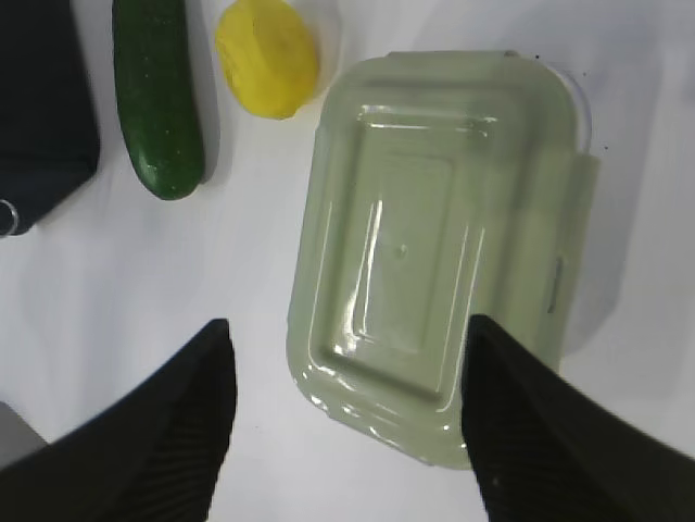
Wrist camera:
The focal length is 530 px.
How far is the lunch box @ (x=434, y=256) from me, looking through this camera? 19.2 centimetres
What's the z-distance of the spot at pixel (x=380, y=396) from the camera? 20.4 centimetres
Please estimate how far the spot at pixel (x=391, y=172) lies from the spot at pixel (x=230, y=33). 12.8 centimetres
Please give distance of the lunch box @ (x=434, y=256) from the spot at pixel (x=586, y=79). 10.3 centimetres
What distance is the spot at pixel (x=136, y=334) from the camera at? 38.4 centimetres
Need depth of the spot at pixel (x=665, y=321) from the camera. 20.5 centimetres
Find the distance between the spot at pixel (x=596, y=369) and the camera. 21.8 centimetres
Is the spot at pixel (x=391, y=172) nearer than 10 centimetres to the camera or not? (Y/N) N
